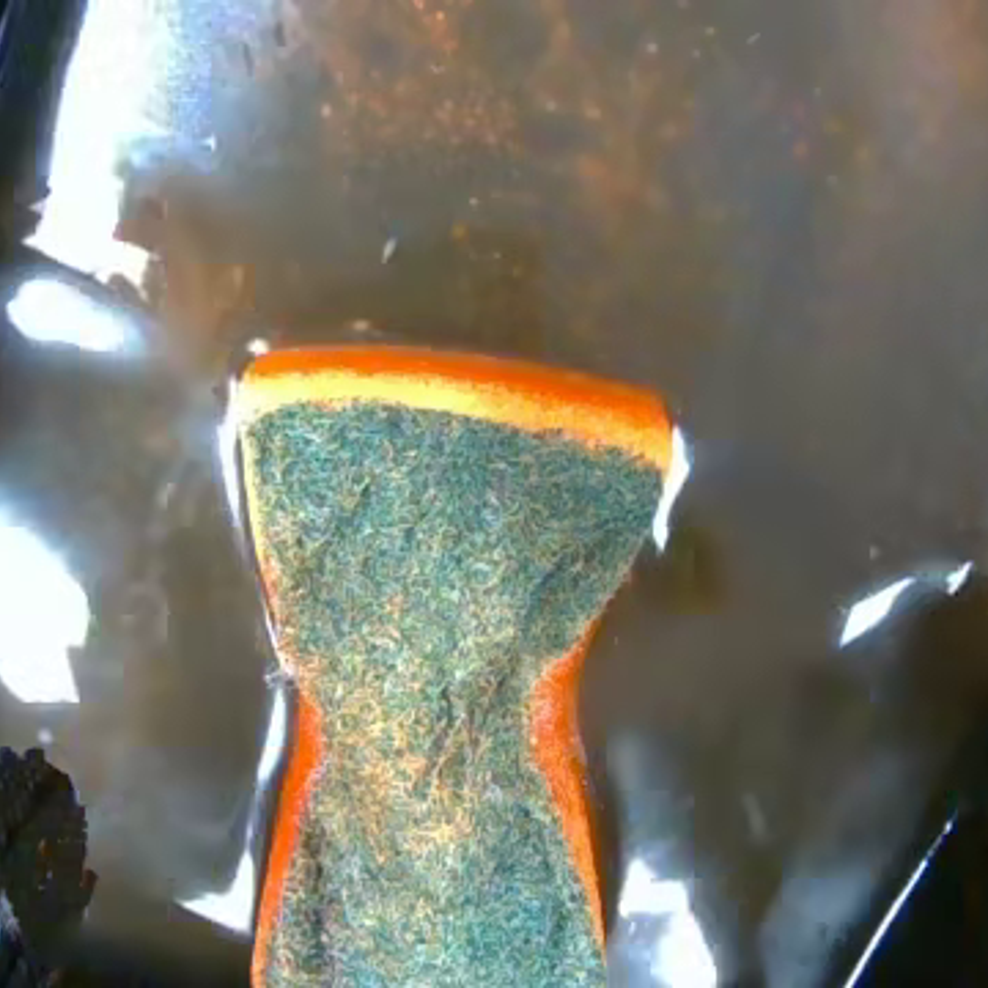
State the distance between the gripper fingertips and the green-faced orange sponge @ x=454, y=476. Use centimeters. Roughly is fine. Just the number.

5

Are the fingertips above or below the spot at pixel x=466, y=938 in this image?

above

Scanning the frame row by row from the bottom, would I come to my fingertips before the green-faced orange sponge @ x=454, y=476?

yes

